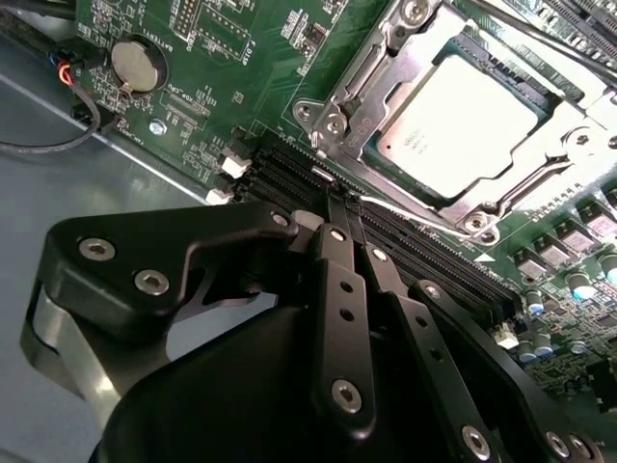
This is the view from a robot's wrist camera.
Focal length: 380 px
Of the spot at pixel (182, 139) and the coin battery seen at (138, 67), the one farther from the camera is the spot at pixel (182, 139).
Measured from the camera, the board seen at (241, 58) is 0.143 m away.
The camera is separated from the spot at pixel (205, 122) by 0.164 m.
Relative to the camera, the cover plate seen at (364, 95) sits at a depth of 0.133 m.
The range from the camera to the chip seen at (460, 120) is 0.129 m.
